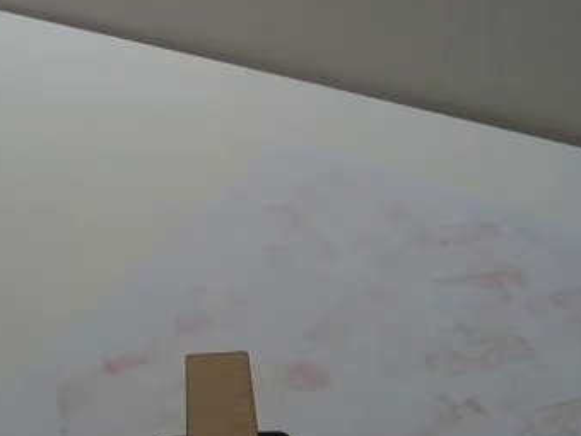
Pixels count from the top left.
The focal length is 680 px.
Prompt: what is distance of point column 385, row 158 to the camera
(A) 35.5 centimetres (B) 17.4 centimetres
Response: A

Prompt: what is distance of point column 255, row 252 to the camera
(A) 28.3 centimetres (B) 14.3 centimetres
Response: A

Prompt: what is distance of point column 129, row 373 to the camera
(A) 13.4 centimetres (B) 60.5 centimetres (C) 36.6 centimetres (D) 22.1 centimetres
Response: D

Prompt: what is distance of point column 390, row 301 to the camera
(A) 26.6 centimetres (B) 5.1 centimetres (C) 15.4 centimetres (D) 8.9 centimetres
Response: A

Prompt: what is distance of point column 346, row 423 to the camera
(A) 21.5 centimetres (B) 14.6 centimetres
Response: A

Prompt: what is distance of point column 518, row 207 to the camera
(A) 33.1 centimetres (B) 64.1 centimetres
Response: A

